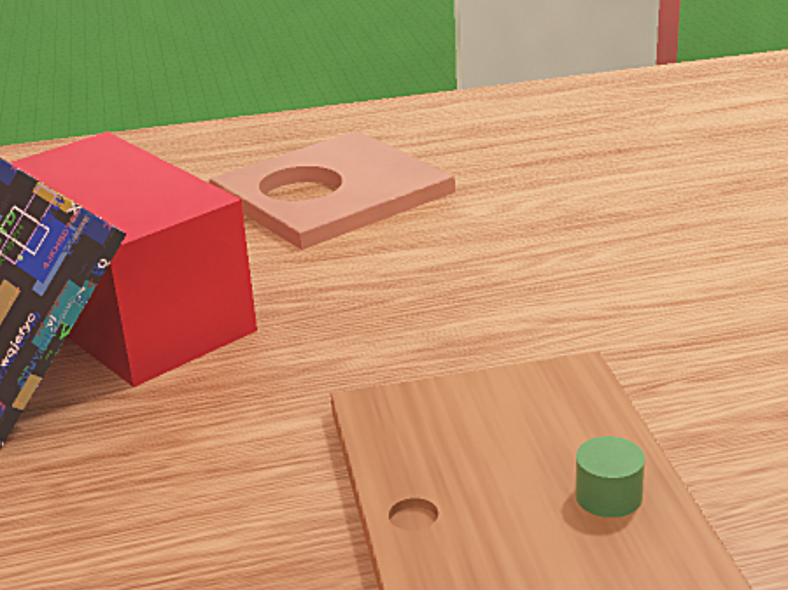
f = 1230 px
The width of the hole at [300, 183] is 0.042 m.
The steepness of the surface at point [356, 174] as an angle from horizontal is 0 degrees.
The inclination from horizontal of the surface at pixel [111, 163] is 0 degrees.
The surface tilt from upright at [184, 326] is 0 degrees.
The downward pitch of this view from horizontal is 30 degrees.
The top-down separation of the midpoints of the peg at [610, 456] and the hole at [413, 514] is 0.063 m.
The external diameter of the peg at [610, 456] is 0.022 m.
